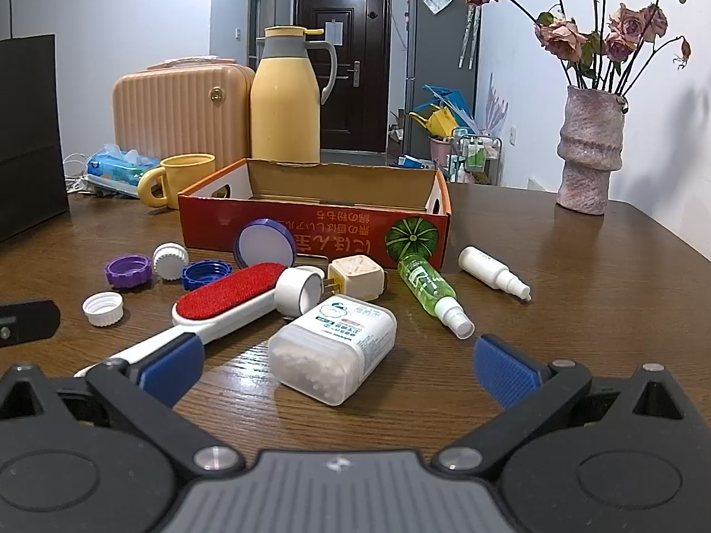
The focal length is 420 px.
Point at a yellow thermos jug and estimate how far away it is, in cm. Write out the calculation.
Location: (284, 101)
Edges: (251, 89), (327, 99)
Apparent size = √((327 − 251)² + (99 − 89)²) = 77 px
True size ≈ 14.9 cm
Depth = focal length × true size / apparent size = 420 × 14.9 / 77 = 81.3 cm
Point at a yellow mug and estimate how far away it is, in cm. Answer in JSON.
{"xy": [179, 172], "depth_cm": 63.4}
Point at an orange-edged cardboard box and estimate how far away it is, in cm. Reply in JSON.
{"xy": [340, 210], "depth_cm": 45.6}
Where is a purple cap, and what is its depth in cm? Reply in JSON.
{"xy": [132, 270], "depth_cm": 43.5}
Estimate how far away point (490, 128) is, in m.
2.501
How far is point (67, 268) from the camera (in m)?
0.448
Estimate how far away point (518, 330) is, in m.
0.364
